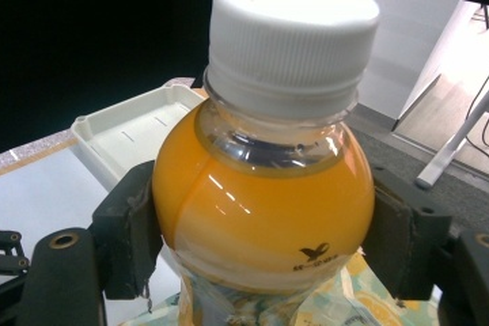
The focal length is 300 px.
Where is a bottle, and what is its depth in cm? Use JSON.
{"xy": [262, 204], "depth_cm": 6.4}
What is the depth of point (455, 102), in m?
1.883
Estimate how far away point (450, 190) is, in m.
1.329
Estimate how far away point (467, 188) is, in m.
1.349
